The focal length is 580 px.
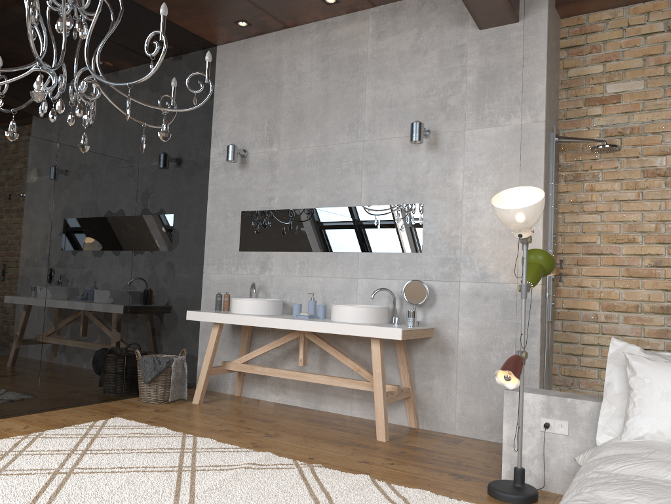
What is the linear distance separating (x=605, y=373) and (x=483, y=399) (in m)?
1.12

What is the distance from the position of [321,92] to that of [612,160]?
2.64 m

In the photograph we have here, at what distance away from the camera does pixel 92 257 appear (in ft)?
15.1

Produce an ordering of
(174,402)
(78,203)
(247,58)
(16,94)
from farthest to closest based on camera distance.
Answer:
(247,58) → (174,402) → (78,203) → (16,94)

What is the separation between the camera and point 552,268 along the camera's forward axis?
3.17 meters

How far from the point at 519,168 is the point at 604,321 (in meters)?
1.36

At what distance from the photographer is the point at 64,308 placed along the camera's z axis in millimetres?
4419

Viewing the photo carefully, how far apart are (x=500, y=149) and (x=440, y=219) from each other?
26.0 inches

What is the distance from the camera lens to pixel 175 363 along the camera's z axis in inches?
188

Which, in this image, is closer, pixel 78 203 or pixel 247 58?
pixel 78 203

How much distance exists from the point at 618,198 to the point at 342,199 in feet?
7.40

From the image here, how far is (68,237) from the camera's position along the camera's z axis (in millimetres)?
4443

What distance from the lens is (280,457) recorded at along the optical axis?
134 inches

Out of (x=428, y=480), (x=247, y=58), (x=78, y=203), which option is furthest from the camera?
(x=247, y=58)

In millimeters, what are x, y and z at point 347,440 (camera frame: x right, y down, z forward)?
(81, 1260, 3886)

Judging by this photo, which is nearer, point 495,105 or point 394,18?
point 495,105

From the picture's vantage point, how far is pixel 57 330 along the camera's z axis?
172 inches

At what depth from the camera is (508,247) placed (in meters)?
4.09

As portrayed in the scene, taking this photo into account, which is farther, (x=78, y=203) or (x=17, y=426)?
(x=78, y=203)

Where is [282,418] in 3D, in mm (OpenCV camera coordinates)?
(-404, 1274, 4456)

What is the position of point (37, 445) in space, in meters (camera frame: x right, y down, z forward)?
(-1.75, 1.13, 3.41)

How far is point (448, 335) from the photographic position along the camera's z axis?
428cm

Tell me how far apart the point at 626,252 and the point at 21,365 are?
4017 mm
